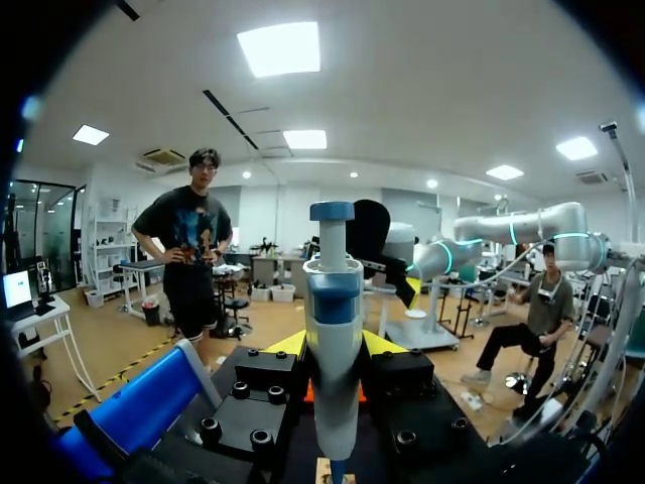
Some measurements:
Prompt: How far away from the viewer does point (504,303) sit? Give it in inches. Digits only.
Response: 136

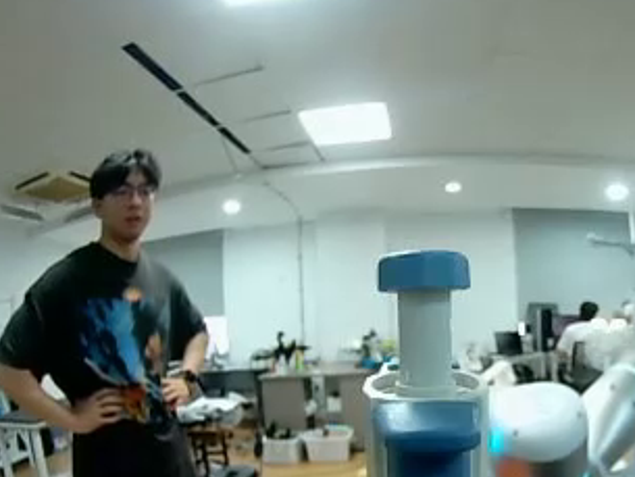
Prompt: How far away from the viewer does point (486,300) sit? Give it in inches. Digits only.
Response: 198

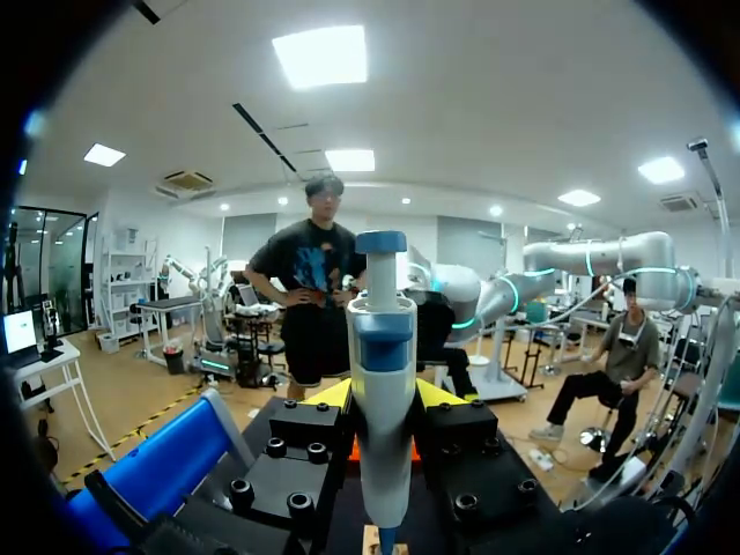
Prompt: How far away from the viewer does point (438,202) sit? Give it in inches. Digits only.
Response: 171

